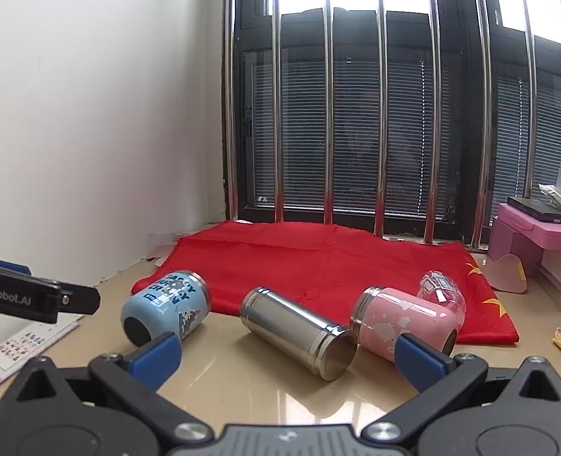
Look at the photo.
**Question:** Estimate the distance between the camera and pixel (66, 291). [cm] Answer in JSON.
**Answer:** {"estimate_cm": 16.8}

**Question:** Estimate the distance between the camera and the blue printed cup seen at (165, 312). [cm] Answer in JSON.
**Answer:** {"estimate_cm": 36.4}

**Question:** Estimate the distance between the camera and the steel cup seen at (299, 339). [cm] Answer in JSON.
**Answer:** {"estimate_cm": 34.6}

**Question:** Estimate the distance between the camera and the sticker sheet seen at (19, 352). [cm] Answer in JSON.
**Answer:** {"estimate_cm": 34.6}

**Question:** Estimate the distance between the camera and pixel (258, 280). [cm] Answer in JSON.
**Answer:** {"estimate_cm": 57.1}

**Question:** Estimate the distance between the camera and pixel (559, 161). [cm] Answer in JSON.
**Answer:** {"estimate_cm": 63.9}

